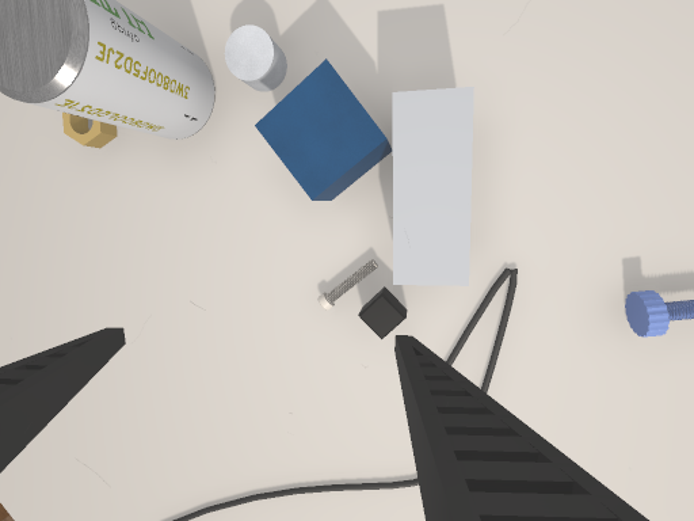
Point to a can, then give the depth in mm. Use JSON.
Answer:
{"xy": [102, 67], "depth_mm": 188}

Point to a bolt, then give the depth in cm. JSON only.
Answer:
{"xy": [346, 285], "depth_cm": 28.5}

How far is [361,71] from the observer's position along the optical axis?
0.270m

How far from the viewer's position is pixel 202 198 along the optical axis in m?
0.305

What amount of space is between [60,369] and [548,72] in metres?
0.291

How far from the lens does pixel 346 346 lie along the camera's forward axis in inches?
11.89

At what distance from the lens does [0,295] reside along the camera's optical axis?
0.353m

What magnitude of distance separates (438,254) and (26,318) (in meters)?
0.370

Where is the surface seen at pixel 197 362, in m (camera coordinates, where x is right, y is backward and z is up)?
(-0.126, -0.327, -0.086)

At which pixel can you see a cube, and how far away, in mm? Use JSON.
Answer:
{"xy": [324, 134], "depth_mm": 225}

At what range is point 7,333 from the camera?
358mm

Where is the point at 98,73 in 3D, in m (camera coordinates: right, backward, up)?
(-0.120, -0.189, 0.090)

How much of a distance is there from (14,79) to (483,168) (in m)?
0.263

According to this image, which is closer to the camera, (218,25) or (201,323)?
(218,25)

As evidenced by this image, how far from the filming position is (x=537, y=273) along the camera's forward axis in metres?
0.270

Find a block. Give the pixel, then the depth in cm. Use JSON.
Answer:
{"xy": [433, 186], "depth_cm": 21.2}

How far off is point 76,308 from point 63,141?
0.462 feet

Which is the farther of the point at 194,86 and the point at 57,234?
the point at 57,234

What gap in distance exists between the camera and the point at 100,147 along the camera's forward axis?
31.2 centimetres

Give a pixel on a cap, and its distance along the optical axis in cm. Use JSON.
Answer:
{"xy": [255, 59], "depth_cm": 25.4}

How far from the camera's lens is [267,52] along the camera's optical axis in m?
0.252
